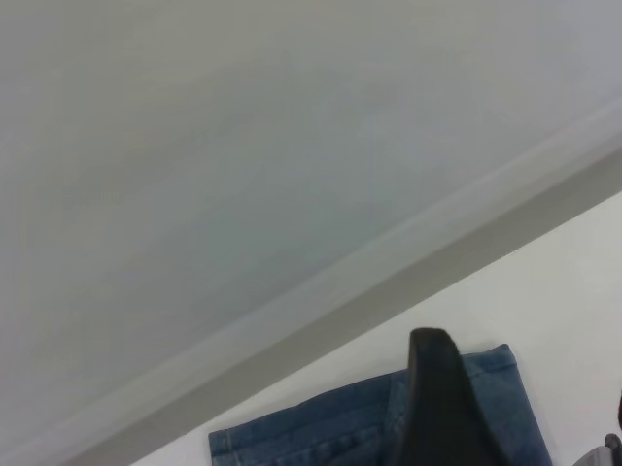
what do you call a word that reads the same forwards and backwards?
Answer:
it's called a palindrome.
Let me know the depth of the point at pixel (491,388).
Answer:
51.4 centimeters
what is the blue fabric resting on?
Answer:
the blue fabric is lying on a white surface.
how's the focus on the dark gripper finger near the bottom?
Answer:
soft and a bit blurry
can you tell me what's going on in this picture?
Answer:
a piece of dark blue fabric that looks like denim lies on a white surface beside a pale raised edge, with dark gripper parts poking in at the bottom.
